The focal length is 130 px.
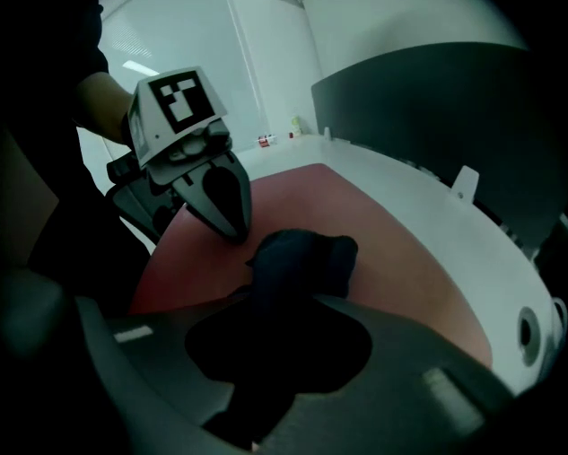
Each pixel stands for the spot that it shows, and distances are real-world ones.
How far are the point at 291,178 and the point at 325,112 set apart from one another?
440 mm

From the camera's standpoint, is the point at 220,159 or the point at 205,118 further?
the point at 220,159

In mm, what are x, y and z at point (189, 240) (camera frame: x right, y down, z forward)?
(-163, 24, 207)

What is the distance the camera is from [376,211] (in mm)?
161

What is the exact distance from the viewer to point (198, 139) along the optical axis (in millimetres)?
107

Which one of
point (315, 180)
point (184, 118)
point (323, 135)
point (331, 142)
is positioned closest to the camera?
point (184, 118)

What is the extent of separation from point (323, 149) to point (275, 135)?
41.0 centimetres

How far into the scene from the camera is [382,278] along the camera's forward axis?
10.2 centimetres

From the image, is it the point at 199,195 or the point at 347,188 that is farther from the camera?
the point at 347,188

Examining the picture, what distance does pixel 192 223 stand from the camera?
0.248 m

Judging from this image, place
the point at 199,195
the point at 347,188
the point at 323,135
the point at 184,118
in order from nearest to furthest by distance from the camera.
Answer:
the point at 184,118 < the point at 199,195 < the point at 347,188 < the point at 323,135

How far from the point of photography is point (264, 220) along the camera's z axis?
203mm

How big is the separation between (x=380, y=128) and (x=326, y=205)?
0.975ft

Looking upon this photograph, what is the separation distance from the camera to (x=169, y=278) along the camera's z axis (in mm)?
156

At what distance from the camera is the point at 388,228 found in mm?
137

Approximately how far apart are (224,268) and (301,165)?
0.308 metres

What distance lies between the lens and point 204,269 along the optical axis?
0.516 ft

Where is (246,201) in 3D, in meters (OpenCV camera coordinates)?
(-0.049, -0.034, 0.171)

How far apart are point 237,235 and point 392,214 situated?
0.660 feet

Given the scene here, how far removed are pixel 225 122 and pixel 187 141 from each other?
0.835 m

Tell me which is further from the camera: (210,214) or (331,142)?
(331,142)

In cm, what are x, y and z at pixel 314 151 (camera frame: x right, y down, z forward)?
(10.4, -26.0, 42.1)

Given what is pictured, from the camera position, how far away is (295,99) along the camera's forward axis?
2.024 feet
